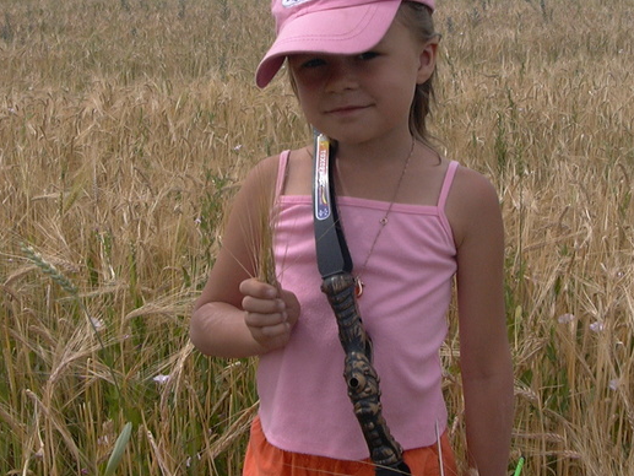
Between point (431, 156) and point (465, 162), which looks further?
point (465, 162)

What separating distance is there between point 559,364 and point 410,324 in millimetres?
790

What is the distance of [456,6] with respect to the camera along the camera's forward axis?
13952 mm

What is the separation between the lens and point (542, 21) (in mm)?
10601

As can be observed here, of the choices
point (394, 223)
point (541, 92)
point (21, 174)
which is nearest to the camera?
point (394, 223)

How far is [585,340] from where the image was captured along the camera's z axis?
1.93 meters

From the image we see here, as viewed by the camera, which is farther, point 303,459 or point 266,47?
point 266,47

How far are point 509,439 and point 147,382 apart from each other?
884 mm

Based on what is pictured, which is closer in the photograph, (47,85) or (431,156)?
(431,156)

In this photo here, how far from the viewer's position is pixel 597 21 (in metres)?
10.3

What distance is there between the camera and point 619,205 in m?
2.76

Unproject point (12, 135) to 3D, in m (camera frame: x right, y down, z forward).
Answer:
(-1.46, -0.49, 3.97)

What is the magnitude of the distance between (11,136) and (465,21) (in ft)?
25.8

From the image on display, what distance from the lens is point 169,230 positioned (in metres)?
2.37

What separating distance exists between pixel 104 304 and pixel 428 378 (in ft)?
3.59

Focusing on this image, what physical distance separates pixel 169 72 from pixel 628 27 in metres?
5.24

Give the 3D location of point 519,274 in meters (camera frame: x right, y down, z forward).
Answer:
(0.49, 0.09, 2.06)

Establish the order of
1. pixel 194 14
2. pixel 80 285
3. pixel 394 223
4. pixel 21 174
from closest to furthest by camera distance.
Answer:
pixel 394 223, pixel 80 285, pixel 21 174, pixel 194 14

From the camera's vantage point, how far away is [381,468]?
1173 mm

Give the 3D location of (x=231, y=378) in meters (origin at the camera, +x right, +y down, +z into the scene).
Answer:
(-0.19, 0.31, 1.87)

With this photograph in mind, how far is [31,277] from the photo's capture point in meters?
2.22

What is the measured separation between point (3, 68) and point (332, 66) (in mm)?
7095

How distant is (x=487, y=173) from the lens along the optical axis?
3485 millimetres
